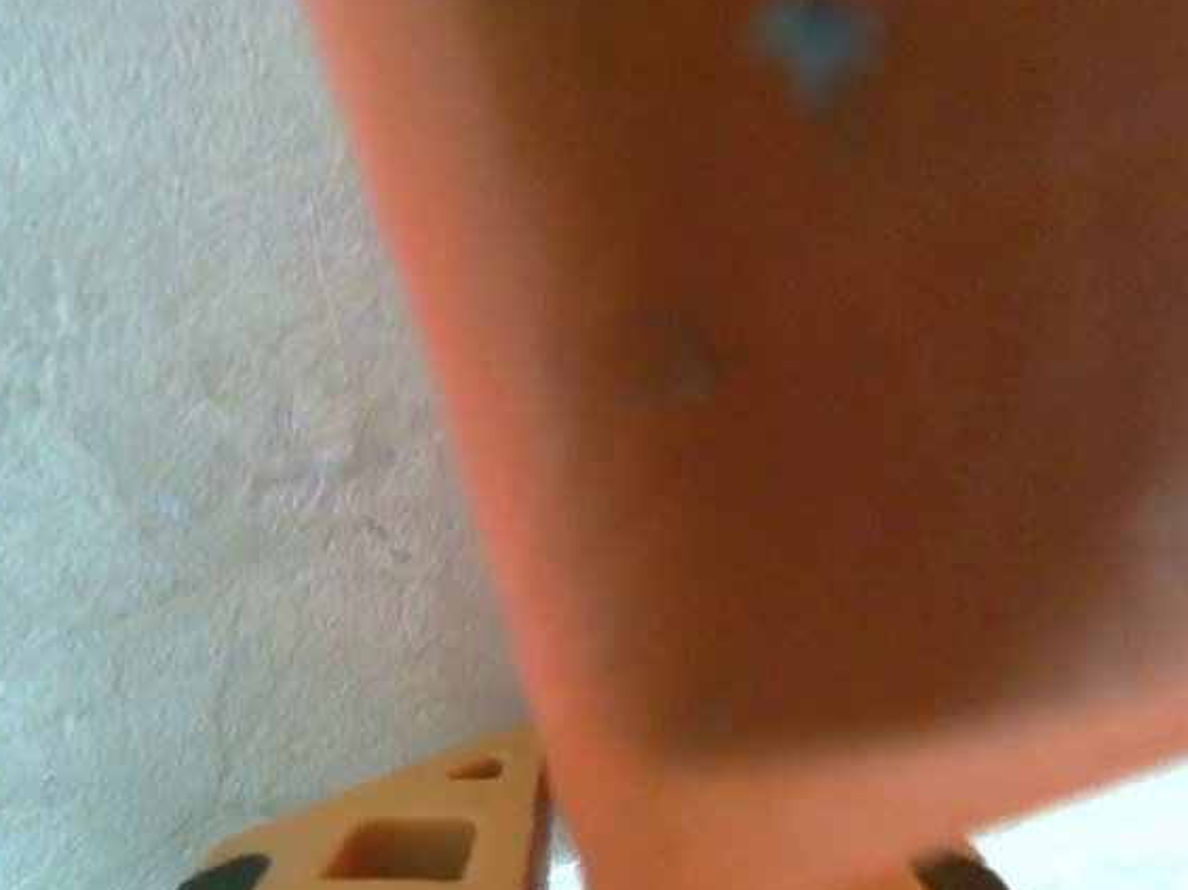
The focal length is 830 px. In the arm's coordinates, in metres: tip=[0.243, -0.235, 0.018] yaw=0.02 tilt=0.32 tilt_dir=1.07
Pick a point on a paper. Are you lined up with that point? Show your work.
Paper: at (855, 378)
Going straight down, the gripper lands at: (578, 756)
Offset right in the picture ≈ 0.029 m
Offset up in the picture ≈ 0.043 m
Picture right, in the arm's axes = (cos(yaw), sin(yaw)) = (cos(0.02), sin(0.02)) = (1.000, 0.020)
Picture up, in the arm's axes = (-sin(yaw), cos(yaw)) = (-0.020, 1.000)
Move = offset right * picture right + offset up * picture up = 0.029 * (1.000, 0.020) + 0.043 * (-0.020, 1.000) = (0.028, 0.044) m
Target = tip + move = (0.243, -0.235) + (0.028, 0.044) = (0.271, -0.191) m
Length of the move = sqrt(0.028^2 + 0.044^2) = 0.052 m
Lined up (within 0.02 m)? 0.052 >= 0.02, so no
